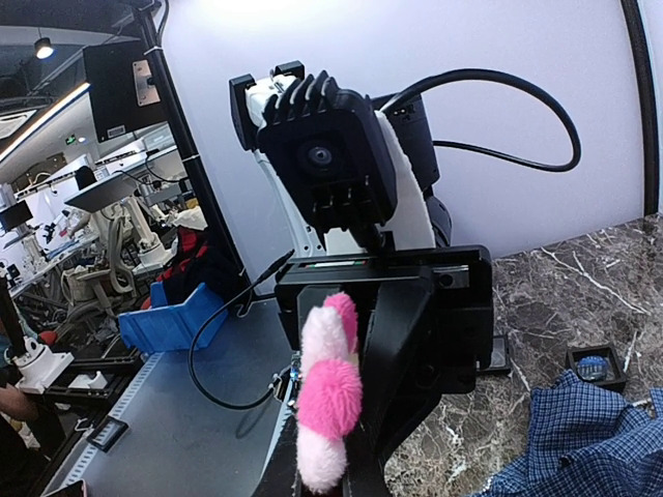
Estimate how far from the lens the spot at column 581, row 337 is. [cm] Roughly 39.8 centimetres.
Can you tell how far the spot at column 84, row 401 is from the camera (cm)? The camera is 59.3 centimetres from the spot at column 84, row 401.
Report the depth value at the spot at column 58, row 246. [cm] Roughly 292.5 centimetres from the viewpoint.
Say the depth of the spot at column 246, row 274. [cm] 81.3 centimetres, roughly.
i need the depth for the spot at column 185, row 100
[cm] The camera is 66.6 centimetres from the spot at column 185, row 100.
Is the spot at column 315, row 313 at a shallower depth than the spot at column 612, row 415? Yes
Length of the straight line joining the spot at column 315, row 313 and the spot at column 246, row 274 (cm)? Looks like 74.9 centimetres.
